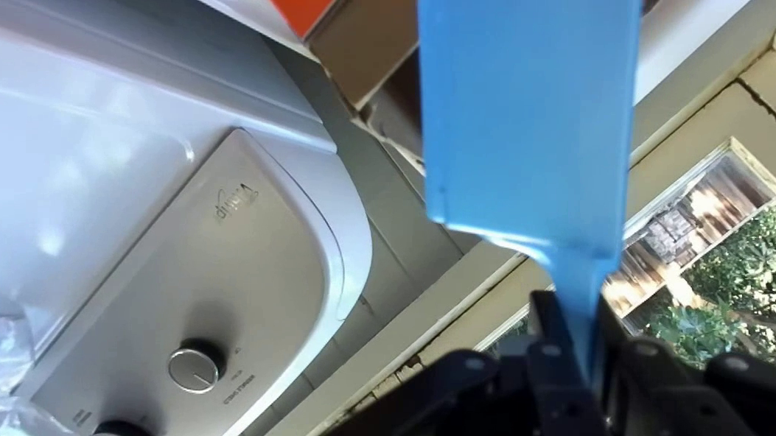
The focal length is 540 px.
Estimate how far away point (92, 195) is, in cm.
43.6
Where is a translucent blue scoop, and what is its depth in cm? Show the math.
Pixel: (525, 61)
Edges: (426, 188), (625, 188)
Apparent size = 625 - 426 = 199 px
True size ≈ 5.4 cm
Depth = focal length · true size / apparent size = 540 · 5.4 / 199 = 14.7 cm
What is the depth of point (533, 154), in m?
0.15
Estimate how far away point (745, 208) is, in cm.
64.5
